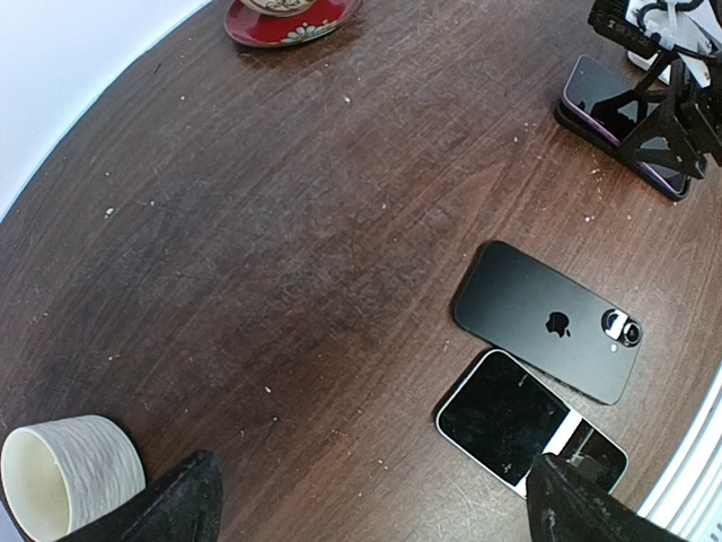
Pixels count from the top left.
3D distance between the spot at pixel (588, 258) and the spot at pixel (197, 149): 13.8 in.
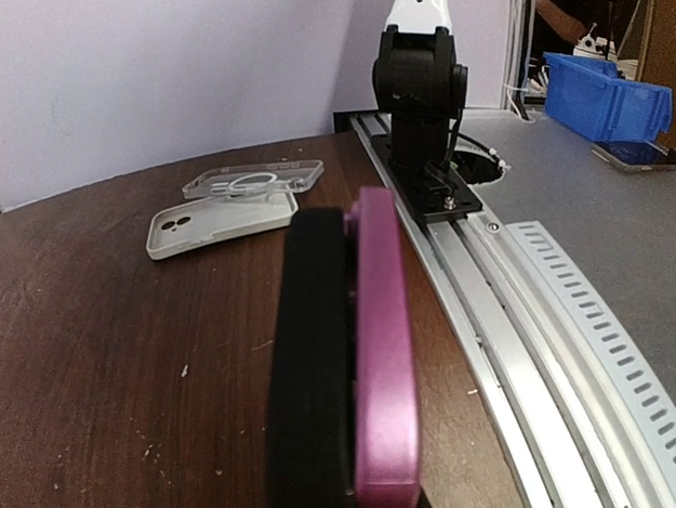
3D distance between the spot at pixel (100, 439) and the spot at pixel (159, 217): 9.7 in.
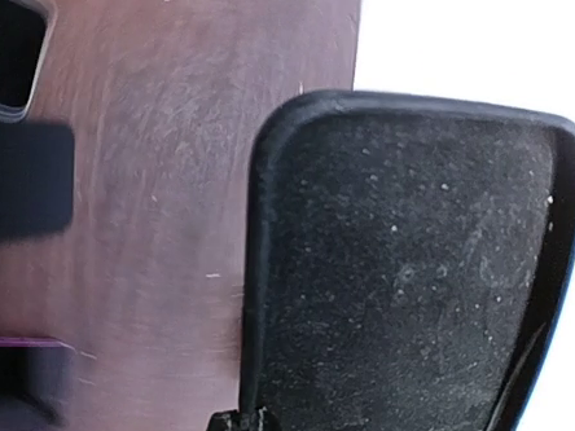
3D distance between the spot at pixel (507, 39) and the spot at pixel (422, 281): 26.6 in.
